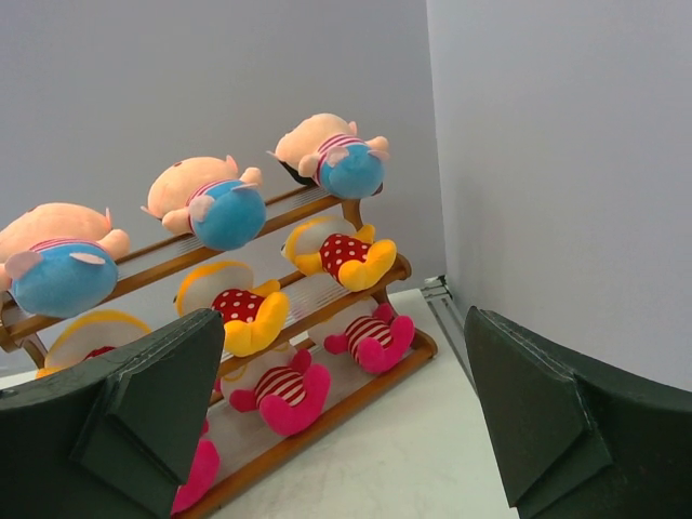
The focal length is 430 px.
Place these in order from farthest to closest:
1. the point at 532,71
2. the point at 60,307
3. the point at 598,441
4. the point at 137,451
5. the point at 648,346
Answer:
1. the point at 532,71
2. the point at 60,307
3. the point at 648,346
4. the point at 137,451
5. the point at 598,441

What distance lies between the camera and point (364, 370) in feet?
2.144

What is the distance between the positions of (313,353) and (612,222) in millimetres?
444

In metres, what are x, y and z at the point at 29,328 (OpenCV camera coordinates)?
(-0.314, 0.070, 0.421)

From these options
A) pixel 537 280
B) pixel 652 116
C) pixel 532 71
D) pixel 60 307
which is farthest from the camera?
pixel 537 280

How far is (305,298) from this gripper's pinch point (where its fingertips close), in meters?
0.495

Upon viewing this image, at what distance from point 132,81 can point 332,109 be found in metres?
0.333

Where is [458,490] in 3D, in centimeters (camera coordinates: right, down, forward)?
(13.5, 27.3, 49.6)

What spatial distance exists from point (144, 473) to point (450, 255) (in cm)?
82.7

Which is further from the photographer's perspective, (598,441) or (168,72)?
(168,72)

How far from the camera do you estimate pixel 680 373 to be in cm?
32.4

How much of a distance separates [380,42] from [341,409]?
0.591 metres

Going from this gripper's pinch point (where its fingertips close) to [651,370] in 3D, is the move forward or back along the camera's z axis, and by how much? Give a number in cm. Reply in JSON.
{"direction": "forward", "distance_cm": 20.5}

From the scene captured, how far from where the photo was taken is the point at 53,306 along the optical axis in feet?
1.298

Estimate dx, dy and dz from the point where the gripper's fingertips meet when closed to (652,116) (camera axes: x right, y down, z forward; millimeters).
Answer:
(228, -122, 158)

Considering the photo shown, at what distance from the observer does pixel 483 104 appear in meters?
0.575

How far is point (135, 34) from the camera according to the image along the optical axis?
66.3 cm

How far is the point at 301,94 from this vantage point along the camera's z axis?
0.733m

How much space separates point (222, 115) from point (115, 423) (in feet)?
2.375

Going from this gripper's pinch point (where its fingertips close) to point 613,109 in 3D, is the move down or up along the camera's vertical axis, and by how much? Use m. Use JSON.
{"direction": "up", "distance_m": 0.139}

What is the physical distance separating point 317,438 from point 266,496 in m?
0.100

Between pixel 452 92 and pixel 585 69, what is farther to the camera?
pixel 452 92

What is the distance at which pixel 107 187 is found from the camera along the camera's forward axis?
2.507 ft

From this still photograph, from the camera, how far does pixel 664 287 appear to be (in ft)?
1.062

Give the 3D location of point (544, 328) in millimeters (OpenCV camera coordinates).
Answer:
(251, 88, 529)

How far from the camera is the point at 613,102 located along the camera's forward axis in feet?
1.119
